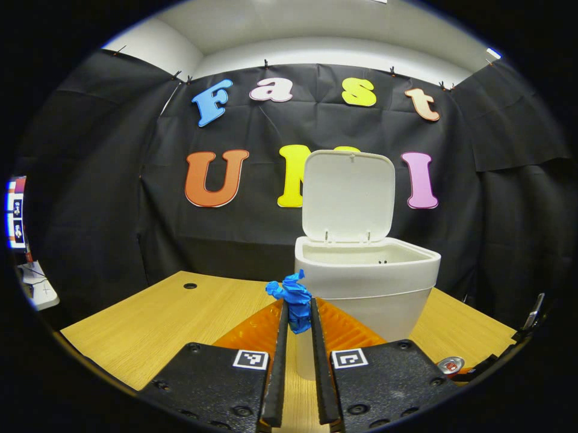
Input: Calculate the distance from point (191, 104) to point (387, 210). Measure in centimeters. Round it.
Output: Around 111 cm.
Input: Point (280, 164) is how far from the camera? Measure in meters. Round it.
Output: Roughly 0.75 m.
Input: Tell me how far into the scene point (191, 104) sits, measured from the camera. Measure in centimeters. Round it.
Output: 79 cm, roughly.
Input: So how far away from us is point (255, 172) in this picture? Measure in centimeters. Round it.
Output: Roughly 76 cm from the viewpoint.
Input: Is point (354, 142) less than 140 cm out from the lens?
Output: Yes
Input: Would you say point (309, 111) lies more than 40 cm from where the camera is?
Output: Yes
